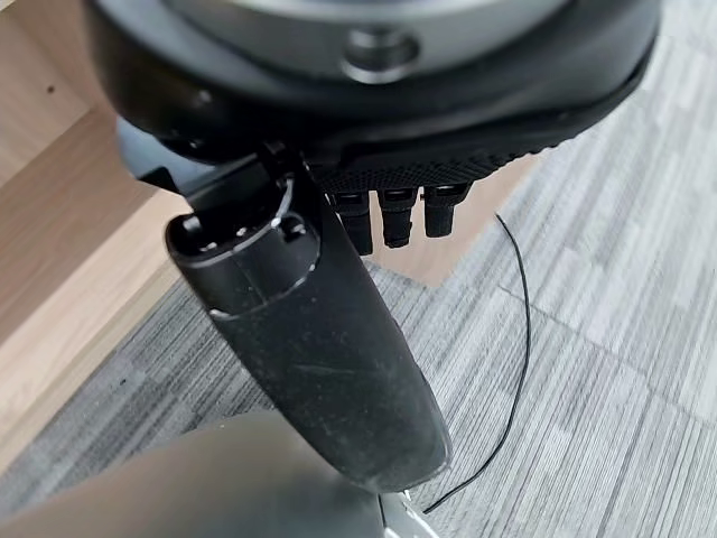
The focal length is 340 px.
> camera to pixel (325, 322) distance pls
roughly 68 millimetres
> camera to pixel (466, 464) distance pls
roughly 585 millimetres
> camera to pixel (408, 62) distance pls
roughly 42 millimetres
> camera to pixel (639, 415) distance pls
roughly 614 millimetres
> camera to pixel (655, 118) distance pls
roughly 856 millimetres
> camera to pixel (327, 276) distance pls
roughly 65 millimetres
